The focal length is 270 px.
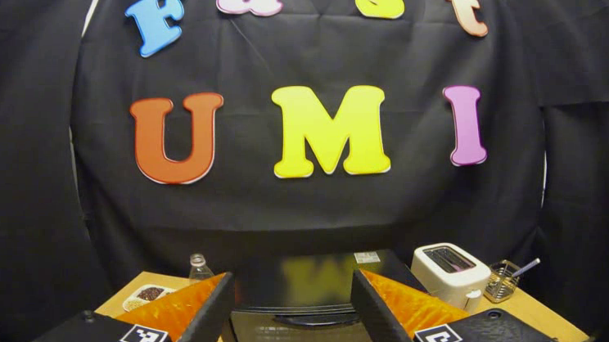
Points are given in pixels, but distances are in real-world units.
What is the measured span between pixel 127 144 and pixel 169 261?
1.491 feet

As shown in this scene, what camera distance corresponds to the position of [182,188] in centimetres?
72.5

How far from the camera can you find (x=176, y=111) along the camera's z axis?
2.373 ft

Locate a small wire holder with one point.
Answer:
(503, 280)

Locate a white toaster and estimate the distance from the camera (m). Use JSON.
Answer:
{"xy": [449, 272], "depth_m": 0.434}

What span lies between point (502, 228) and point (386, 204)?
1.751ft

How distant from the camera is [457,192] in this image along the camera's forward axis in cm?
75.5

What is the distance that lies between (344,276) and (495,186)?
0.715 metres

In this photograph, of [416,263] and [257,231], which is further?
[257,231]

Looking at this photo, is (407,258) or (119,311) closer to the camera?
(119,311)

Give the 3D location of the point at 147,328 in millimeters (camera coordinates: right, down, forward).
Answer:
(-60, 71, 70)

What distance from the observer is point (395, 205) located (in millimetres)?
732

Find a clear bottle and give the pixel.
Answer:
[199,266]

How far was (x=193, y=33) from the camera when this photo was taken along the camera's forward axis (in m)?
0.712

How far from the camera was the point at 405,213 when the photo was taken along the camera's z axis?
0.735 metres

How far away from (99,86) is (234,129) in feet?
1.774

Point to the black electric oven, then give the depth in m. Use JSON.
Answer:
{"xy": [300, 333], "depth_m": 0.331}

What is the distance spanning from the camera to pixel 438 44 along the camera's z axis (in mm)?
748

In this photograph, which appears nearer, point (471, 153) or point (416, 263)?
point (416, 263)

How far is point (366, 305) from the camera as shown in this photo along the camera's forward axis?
0.123 m

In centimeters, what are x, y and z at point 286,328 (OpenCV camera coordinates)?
(-2.4, 27.0, 32.7)
